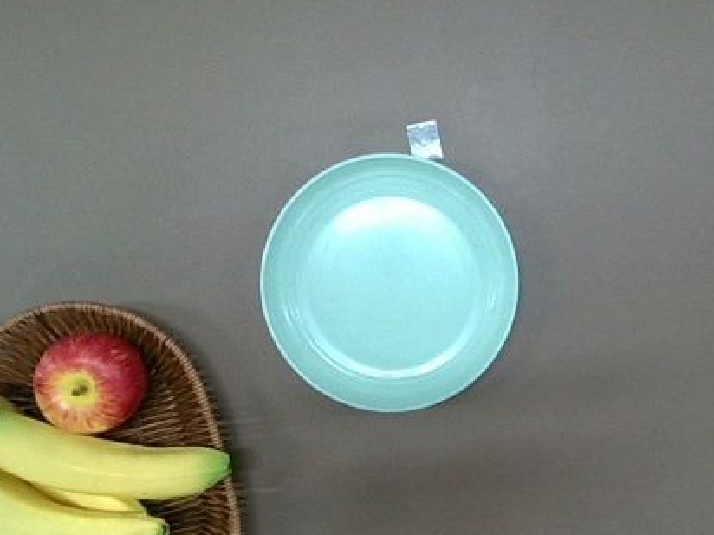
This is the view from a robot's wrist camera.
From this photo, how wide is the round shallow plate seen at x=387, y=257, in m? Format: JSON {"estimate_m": 0.195}
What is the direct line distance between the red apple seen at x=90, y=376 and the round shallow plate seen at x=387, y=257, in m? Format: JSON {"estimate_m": 0.233}
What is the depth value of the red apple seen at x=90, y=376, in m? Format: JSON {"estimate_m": 0.479}
